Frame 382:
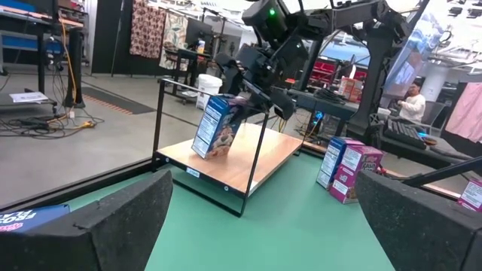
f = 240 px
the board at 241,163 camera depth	0.48 m
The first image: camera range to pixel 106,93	3.65 m
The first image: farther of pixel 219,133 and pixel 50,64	Pixel 50,64
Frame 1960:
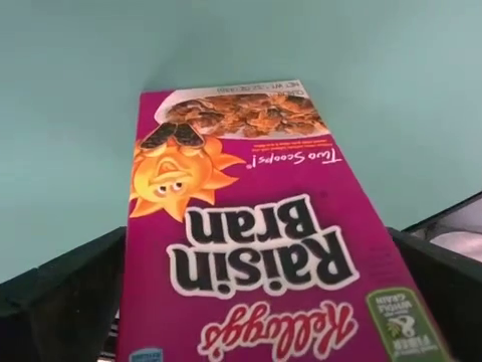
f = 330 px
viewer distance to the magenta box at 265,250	0.08 m
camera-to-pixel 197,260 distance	0.08 m
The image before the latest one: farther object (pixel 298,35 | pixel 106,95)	Pixel 106,95
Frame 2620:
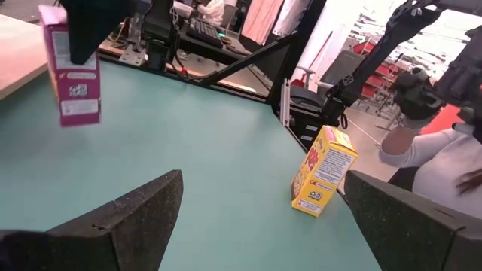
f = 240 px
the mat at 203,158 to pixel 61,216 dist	0.21 m
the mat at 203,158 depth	0.40 m
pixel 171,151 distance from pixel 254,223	0.17 m
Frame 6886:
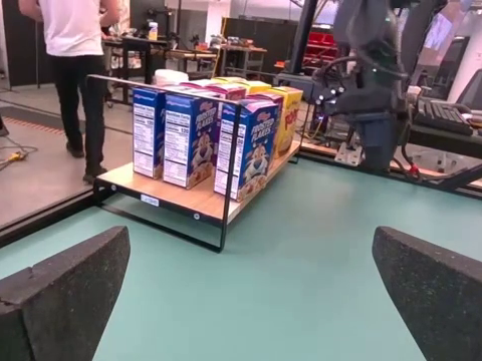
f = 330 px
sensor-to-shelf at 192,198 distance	0.40 m
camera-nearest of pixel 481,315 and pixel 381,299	Pixel 481,315
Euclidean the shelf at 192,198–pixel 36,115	3.97 m
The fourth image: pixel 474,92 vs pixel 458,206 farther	Pixel 474,92
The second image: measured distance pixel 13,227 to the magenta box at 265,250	0.18 m
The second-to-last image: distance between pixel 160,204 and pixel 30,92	0.44 m
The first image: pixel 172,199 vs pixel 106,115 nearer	Pixel 172,199
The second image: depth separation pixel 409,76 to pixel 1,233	0.04 m
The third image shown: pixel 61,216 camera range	0.23 m
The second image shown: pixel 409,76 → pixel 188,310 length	0.14 m
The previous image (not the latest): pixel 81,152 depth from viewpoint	0.31 m
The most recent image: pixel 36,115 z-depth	3.57 m
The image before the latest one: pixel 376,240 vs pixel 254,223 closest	Pixel 376,240
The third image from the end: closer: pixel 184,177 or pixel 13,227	Pixel 184,177
